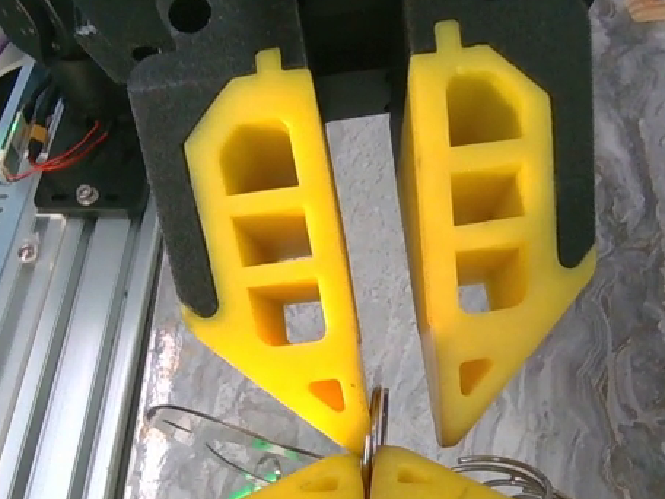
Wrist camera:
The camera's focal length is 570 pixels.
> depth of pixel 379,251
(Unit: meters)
I'd estimate 0.361 meters.
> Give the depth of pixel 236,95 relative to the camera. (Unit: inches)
Pixel 236,95 sits about 3.3 inches away.
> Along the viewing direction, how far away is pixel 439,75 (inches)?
It's about 3.2 inches away.
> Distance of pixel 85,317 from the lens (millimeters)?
342 millimeters, roughly.
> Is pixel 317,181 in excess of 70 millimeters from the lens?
yes
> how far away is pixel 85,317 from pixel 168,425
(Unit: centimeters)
approx 8.7 centimeters
